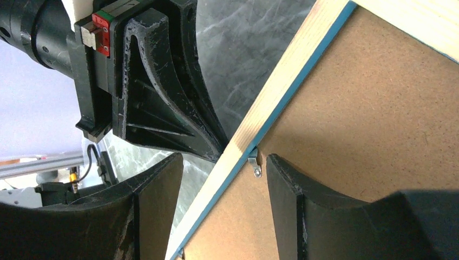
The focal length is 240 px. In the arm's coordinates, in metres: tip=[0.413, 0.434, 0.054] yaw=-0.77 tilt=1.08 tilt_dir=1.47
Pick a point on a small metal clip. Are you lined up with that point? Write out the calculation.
Small metal clip: pixel (252, 156)
Going straight down, the gripper lands at: (247, 154)
Error right in the picture ≈ 0.004 m
Error up in the picture ≈ -0.001 m
Picture right, in the arm's axes = (cos(yaw), sin(yaw)) = (cos(-0.77), sin(-0.77)) = (0.718, -0.696)
Picture up, in the arm's axes = (-sin(yaw), cos(yaw)) = (0.696, 0.718)
Move = error right * picture right + error up * picture up = 0.004 * (0.718, -0.696) + (-0.001) * (0.696, 0.718) = (0.002, -0.004) m
Target = tip + move = (0.413, 0.434) + (0.002, -0.004) = (0.415, 0.430) m
Length of the move = sqrt(0.002^2 + (-0.004)^2) = 0.004 m
Lined up (within 0.02 m)? 0.004 < 0.02, so yes
